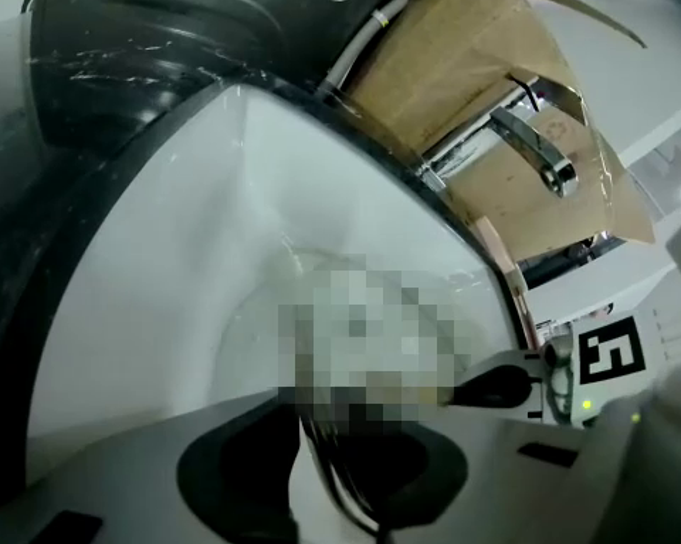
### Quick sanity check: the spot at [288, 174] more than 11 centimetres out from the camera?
yes

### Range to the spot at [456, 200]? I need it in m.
0.307 metres or so.

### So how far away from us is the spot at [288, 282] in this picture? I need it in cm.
About 21.5 centimetres from the camera.

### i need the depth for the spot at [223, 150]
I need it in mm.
Depth: 127 millimetres.

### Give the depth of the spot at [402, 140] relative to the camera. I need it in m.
It's about 0.270 metres away.

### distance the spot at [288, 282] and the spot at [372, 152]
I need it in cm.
They're about 14.6 centimetres apart.

